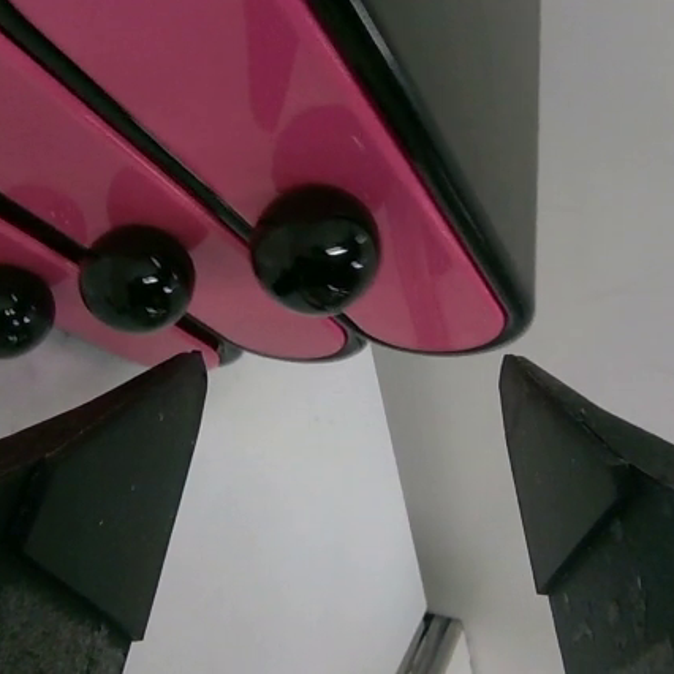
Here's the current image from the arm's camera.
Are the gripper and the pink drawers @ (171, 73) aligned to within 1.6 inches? no
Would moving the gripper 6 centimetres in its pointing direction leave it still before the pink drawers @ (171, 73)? no
